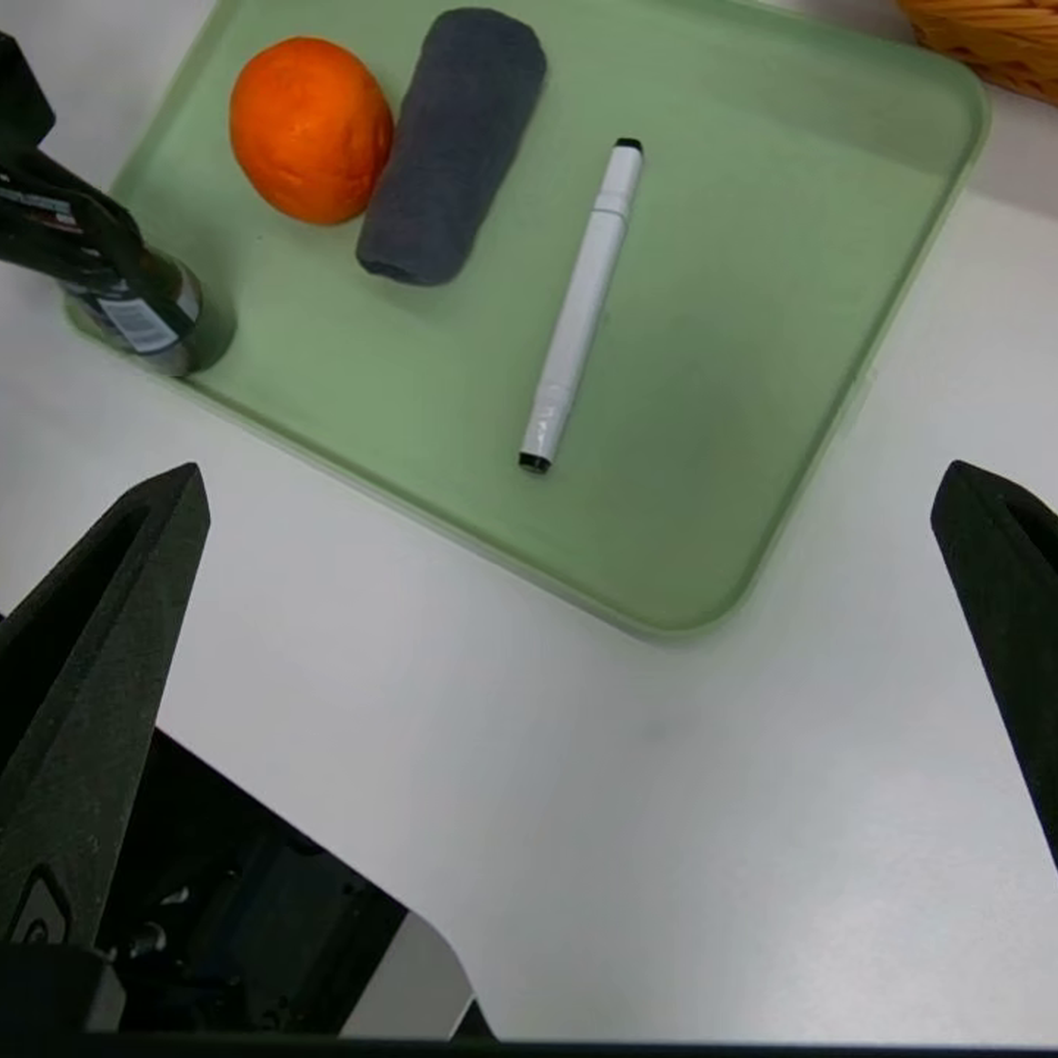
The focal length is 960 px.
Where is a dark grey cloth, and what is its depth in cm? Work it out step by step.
Location: (481, 71)
Endpoints: (397, 129), (509, 168)
Size in the image = sqrt((509 - 397)^2 + (168 - 129)^2) = 119 px
True size: about 5.3 cm
Distance = focal length * true size / size in the image = 960 * 5.3 / 119 = 42.8 cm
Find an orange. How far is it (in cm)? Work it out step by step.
Location: (310, 115)
Endpoints: (233, 94), (386, 162)
Size in the image = sqrt((386 - 233)^2 + (162 - 94)^2) = 167 px
True size: about 7.0 cm
Distance = focal length * true size / size in the image = 960 * 7.0 / 167 = 40.2 cm
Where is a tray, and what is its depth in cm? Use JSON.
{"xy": [807, 122], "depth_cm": 40.8}
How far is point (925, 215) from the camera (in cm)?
38.7
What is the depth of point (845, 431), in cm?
38.0
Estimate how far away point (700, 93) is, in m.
0.424
